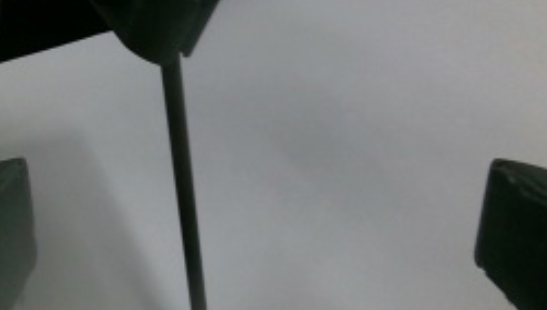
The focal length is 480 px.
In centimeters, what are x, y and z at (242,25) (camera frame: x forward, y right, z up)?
(43.9, -2.9, 12.0)

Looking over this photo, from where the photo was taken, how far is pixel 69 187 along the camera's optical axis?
0.912ft

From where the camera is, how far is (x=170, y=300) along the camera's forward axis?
21.1 centimetres

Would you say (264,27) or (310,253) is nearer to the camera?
(310,253)

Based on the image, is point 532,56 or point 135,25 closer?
point 135,25

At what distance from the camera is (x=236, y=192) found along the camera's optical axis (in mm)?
263

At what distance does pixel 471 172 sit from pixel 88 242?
20.2cm

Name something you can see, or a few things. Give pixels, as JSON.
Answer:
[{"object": "thin black brush", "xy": [181, 179]}]

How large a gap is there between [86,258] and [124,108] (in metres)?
0.14

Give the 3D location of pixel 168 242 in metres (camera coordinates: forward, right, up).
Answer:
(0.238, -0.054, -0.044)

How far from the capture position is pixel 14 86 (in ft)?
1.29

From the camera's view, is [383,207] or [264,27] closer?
[383,207]

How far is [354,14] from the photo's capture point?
43.0 cm

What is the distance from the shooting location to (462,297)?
0.20 m

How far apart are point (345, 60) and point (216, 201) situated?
6.56 inches

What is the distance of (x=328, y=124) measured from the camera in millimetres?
305

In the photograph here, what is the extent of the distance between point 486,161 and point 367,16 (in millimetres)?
203

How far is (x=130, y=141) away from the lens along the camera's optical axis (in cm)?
31.1
